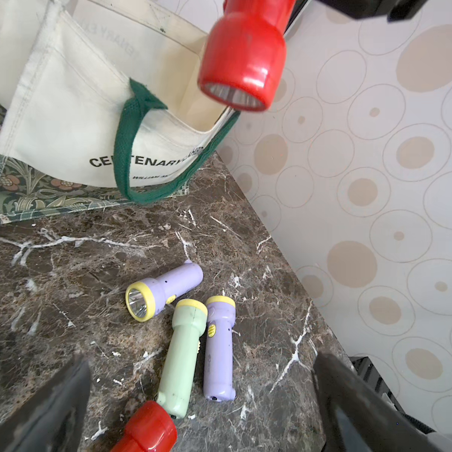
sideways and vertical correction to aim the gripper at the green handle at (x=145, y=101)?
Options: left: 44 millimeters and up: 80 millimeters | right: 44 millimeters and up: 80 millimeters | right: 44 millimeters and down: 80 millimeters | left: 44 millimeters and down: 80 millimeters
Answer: left: 44 millimeters and up: 80 millimeters
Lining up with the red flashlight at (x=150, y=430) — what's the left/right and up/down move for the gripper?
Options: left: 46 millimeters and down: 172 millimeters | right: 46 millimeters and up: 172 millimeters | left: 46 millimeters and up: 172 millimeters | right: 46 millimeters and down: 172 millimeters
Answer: left: 46 millimeters and down: 172 millimeters
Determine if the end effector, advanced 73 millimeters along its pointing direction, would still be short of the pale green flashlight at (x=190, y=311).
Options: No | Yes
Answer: Yes
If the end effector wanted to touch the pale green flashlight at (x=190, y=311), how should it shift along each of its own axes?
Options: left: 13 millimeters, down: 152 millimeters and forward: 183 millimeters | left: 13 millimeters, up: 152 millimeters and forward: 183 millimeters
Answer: left: 13 millimeters, down: 152 millimeters and forward: 183 millimeters
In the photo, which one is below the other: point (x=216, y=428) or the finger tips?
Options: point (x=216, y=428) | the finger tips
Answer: point (x=216, y=428)
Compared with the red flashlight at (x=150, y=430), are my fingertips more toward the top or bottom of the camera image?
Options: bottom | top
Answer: top
